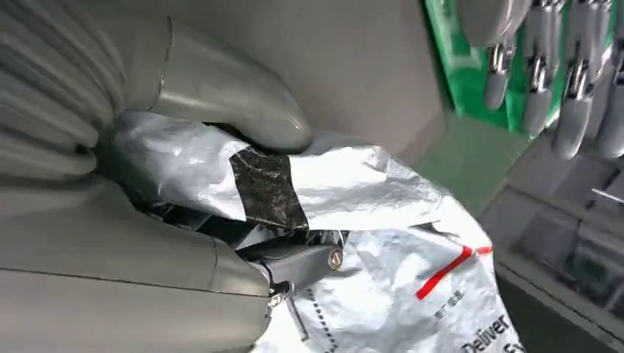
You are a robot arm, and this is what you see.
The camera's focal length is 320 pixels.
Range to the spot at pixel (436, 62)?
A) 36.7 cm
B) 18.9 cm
A)
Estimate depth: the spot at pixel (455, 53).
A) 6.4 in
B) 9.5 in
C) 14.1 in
C)
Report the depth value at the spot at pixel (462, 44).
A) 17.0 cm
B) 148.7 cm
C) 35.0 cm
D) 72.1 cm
C)
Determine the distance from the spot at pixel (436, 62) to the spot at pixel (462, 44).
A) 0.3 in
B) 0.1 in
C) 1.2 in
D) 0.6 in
C)
